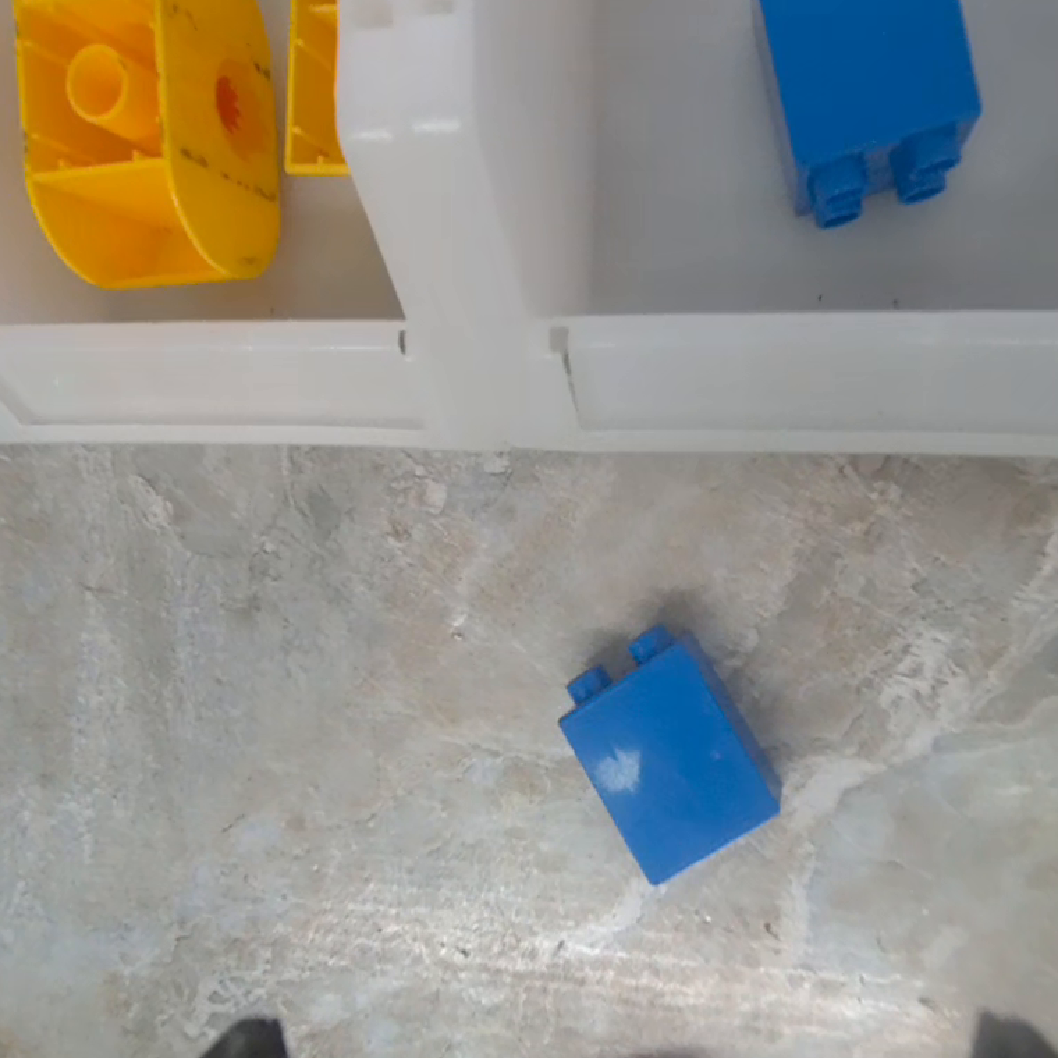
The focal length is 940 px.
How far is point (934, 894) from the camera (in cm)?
19.9
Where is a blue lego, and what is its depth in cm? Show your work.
Location: (657, 732)
Edges: (624, 678), (723, 846)
Apparent size = √((723 - 624)² + (846 - 678)²) = 195 px
Physical size ≈ 3.8 cm
Depth = focal length · physical size / apparent size = 940 · 3.8 / 195 = 18.3 cm
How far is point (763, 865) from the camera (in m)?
0.21
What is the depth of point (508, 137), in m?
0.14
